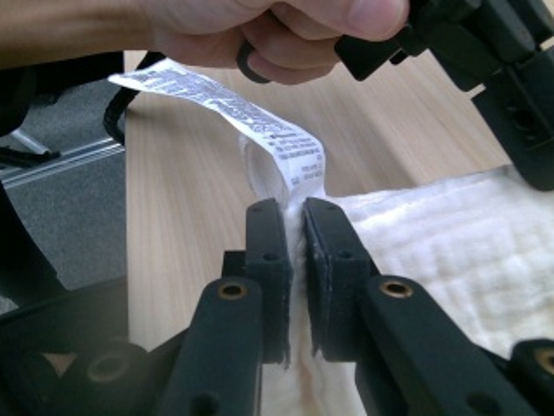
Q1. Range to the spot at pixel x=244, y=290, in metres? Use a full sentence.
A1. From the viewpoint of this photo, the spot at pixel x=244, y=290 is 0.069 metres away.

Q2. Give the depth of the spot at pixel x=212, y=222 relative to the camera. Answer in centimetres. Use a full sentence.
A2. From where the picture was taken, the spot at pixel x=212, y=222 is about 20.3 centimetres away.

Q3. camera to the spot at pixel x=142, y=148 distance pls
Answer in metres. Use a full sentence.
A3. The estimated depth of the spot at pixel x=142, y=148 from the camera is 0.245 metres.

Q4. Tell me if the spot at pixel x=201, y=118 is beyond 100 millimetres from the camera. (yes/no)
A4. yes

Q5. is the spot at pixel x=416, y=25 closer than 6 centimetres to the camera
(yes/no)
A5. no

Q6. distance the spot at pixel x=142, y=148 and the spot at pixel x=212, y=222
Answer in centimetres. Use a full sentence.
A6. distance from the spot at pixel x=142, y=148 to the spot at pixel x=212, y=222 is roughly 8.3 centimetres

